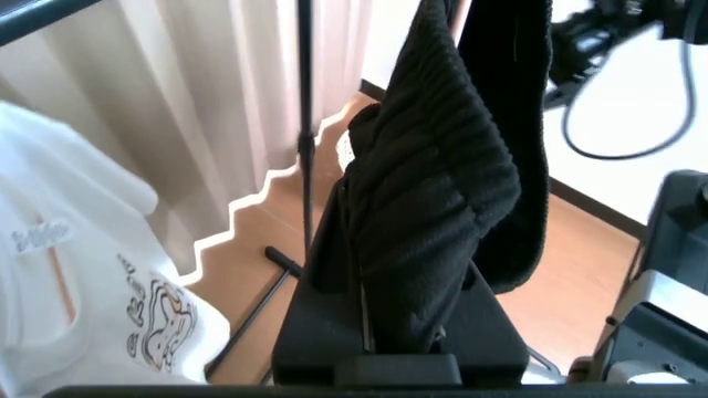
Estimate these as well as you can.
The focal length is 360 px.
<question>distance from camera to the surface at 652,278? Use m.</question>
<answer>About 0.455 meters.</answer>
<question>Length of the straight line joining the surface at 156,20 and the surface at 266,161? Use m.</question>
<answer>Looks like 0.637 meters.</answer>
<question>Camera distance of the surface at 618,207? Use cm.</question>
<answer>Approximately 152.6 centimeters.</answer>
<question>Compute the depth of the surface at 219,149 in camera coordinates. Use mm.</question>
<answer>Looks like 1035 millimeters.</answer>
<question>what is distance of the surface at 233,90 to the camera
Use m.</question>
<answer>The camera is 0.928 meters from the surface at 233,90.</answer>
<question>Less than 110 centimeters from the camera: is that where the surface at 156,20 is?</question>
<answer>Yes</answer>
